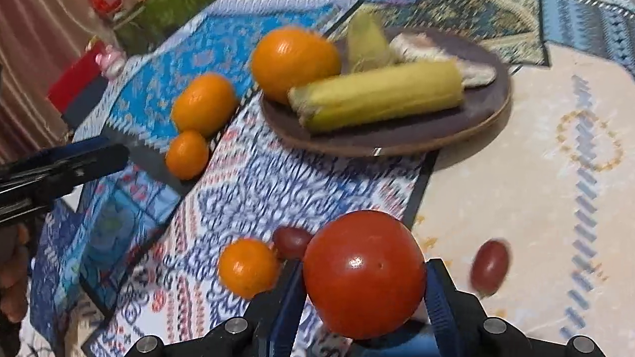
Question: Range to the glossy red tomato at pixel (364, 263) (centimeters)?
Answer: Roughly 10.5 cm from the viewpoint.

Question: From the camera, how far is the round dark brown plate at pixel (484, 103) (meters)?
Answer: It's roughly 0.189 m from the lens.

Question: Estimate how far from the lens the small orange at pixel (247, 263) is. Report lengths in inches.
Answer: It's 5.8 in away.

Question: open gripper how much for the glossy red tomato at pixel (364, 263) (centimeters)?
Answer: Around 4.5 cm across.

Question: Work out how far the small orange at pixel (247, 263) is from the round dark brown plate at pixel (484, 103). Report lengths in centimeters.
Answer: That's roughly 17.4 cm.

